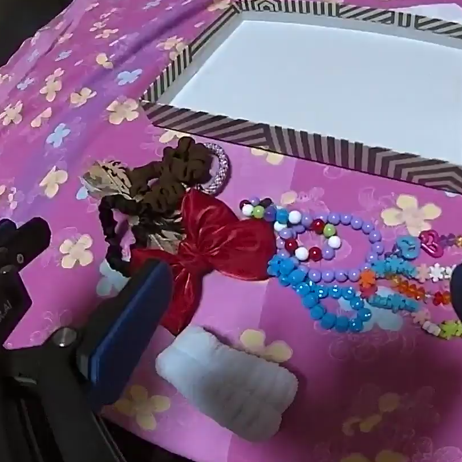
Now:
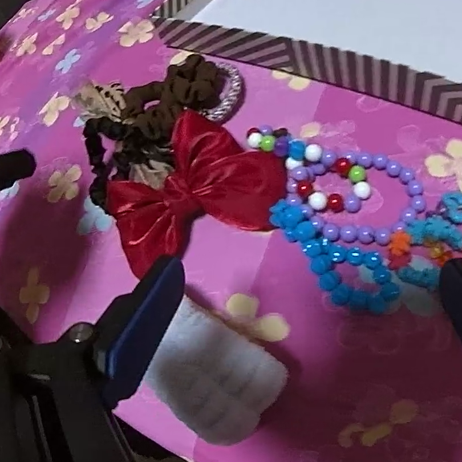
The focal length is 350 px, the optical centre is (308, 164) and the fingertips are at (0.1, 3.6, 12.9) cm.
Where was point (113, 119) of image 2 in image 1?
[124, 196]
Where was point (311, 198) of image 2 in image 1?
[296, 252]
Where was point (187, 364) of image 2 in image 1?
[225, 381]
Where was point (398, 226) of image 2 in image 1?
[365, 265]
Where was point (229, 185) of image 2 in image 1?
[231, 247]
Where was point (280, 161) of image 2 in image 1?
[269, 225]
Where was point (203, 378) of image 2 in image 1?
[238, 390]
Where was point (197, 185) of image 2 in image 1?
[205, 248]
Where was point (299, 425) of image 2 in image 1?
[309, 424]
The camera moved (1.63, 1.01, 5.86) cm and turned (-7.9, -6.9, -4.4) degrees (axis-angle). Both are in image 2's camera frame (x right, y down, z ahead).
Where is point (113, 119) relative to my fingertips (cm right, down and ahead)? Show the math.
In image 1: (124, 196)
Lens distortion: large, but it mostly cancels out here
With the camera's turn undone = (124, 196) rotated by (7.9, 6.9, 4.4) degrees = (175, 135)
Parallax in x = 175 − 113 = 62 px
Pixels from centre = 175 − 308 = -133 px
Depth = (focal length × move right − pixels from centre × move ahead) / parallax = (350 × 1.63 − (-133) × 5.86) / 62 = (570.5 − (-779.38)) / 62 = 1349.88 / 62 = 21.8 cm
Right of the camera ≈ -13.7 cm
Down from the camera ≈ -3.2 cm
Offset = (right, down, depth) − fingertips = (-13.7, -3.2, 21.8) − (0.1, 3.6, 12.9) = (-13.8, -6.8, 8.9) cm
Between the fingers? no
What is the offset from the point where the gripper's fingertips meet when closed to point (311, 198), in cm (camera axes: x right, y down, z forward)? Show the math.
In image 1: (296, 252)
Lens distortion: small
With the camera's turn undone = (296, 252) rotated by (7.9, 6.9, 4.4) degrees = (333, 203)
Parallax in x = 333 − 311 = 22 px
Pixels from centre = 333 − 308 = 25 px
Depth = (focal length × move right − pixels from centre × move ahead) / parallax = (350 × 1.63 − 25 × 5.86) / 22 = (570.5 − 146.5) / 22 = 424 / 22 = 19.3 cm
Right of the camera = (x − centre x) × depth / focal length = (311 − 308) × 19.3 / 350 = 0.2 cm
Down from the camera = (y − centre y) × depth / focal length = (198 − 164) × 19.3 / 350 = 1.9 cm
Offset = (right, down, depth) − fingertips = (0.2, 1.9, 19.3) − (0.1, 3.6, 12.9) = (0.1, -1.7, 6.4) cm
Between the fingers? no
